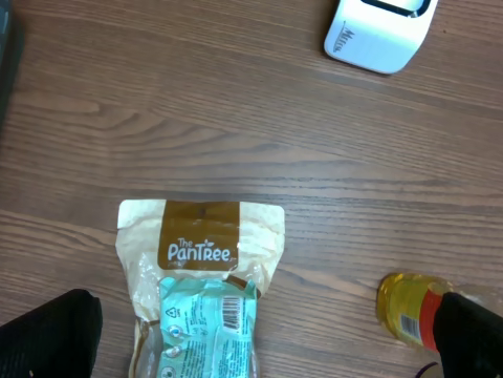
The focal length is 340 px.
Drawing a vertical divider line midway between the white scanner and the barcode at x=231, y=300, which side of it is the white scanner on, right or left? right
Is the white scanner closer to the left or right edge of the photo? right
Which of the white scanner or the barcode would a wiper moving downward from the image's top border reach sooner? the white scanner
